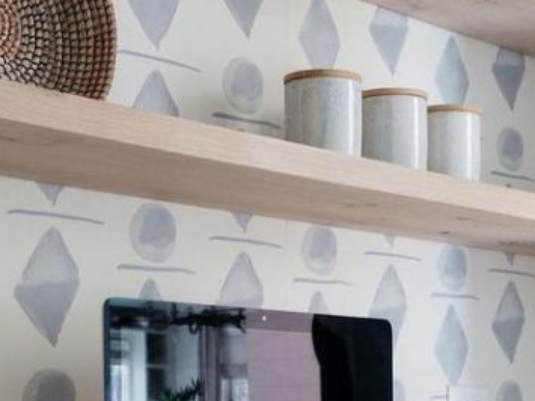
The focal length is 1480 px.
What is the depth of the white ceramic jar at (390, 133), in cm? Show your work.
Opposite edges: (396, 87), (396, 165)
Physical size ~ 10.9 cm
Apparent size = 165 - 87 = 78 px
Distance from the camera = focal length * physical size / apparent size = 1480 * 10.9 / 78 = 206.8 cm
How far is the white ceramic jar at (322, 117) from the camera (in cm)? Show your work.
Opposite edges: (322, 69), (322, 149)
Physical size ~ 10.6 cm
Apparent size = 149 - 69 = 80 px
Distance from the camera = focal length * physical size / apparent size = 1480 * 10.6 / 80 = 196.1 cm
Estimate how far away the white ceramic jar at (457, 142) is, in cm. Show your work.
Opposite edges: (454, 104), (454, 178)
Physical size ~ 10.9 cm
Apparent size = 178 - 104 = 74 px
Distance from the camera = focal length * physical size / apparent size = 1480 * 10.9 / 74 = 218.0 cm
